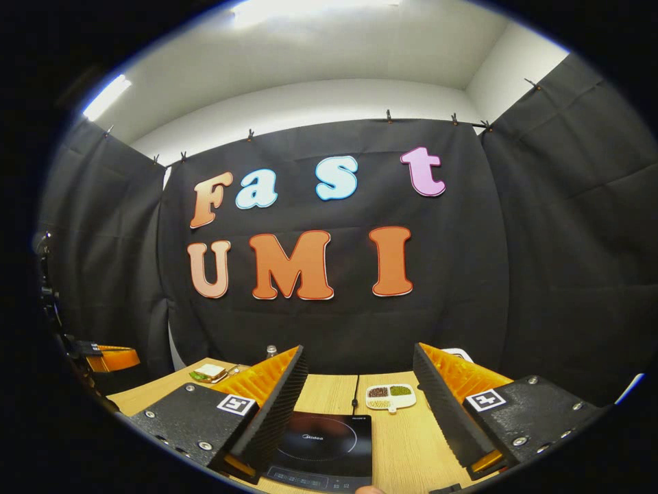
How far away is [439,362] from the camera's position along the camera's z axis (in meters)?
0.103

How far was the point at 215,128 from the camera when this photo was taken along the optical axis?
48.78 inches

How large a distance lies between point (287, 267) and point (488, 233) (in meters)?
0.878

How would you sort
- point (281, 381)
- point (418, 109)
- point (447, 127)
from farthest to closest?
point (418, 109), point (447, 127), point (281, 381)

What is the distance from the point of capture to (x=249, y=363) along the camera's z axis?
87.2cm

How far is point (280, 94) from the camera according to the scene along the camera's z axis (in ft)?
3.973

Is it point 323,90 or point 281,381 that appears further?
point 323,90

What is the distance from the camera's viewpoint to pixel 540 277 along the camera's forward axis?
1.791 ft

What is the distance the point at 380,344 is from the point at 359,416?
410 millimetres

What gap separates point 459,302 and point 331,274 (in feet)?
1.790

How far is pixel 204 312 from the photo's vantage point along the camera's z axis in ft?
3.051

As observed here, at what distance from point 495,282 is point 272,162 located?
119.8 cm

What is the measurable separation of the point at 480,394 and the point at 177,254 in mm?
1276

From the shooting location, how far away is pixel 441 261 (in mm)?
790

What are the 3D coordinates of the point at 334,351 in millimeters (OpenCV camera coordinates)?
(10, 492, 816)

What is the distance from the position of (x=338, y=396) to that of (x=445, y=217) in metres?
0.884

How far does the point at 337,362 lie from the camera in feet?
2.645

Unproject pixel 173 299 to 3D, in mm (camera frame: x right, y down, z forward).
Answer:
(-841, 302, 914)

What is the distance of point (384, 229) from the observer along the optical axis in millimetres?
845

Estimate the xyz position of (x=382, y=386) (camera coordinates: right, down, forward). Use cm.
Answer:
(16.5, 54.1, 58.7)

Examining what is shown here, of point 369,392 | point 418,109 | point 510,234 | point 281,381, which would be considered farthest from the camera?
point 418,109

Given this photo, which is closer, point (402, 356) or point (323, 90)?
point (402, 356)

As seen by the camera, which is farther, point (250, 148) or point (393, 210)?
point (250, 148)
